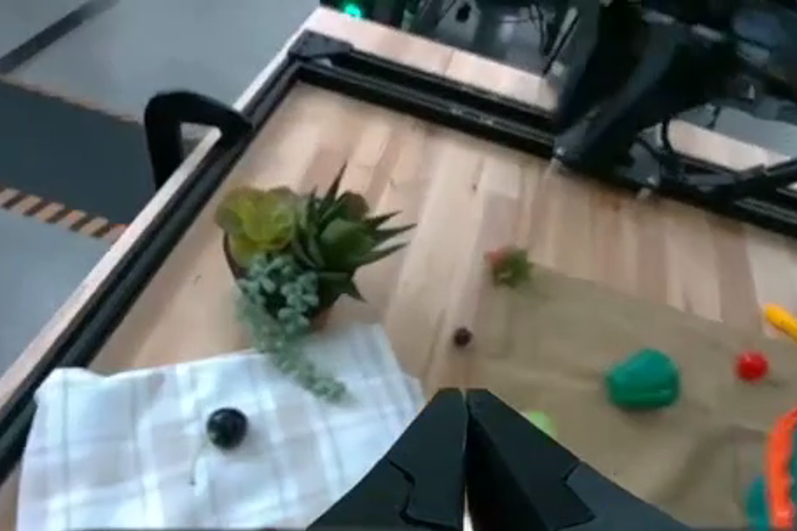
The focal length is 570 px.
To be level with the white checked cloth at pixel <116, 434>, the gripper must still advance 20.0 cm.
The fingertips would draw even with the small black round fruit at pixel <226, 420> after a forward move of 20.9 cm.
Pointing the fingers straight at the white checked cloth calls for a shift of 19.6 cm to the left and 12.7 cm down.
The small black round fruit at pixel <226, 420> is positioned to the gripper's left.
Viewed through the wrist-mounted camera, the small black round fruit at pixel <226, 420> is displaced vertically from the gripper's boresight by 12.2 cm down.
